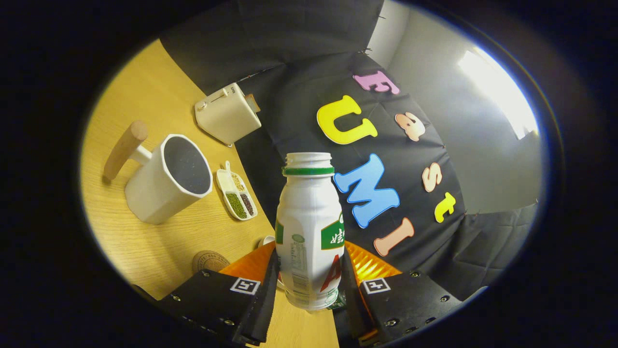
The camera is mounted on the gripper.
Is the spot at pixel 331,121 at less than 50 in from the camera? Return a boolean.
True
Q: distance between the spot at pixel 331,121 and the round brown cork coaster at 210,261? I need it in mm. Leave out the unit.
770
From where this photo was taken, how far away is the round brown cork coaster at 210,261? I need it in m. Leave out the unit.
0.16
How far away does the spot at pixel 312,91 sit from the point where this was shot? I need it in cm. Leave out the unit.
72
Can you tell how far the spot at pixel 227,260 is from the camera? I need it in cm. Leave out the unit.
20
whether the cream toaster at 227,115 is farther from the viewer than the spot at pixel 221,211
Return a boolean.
True
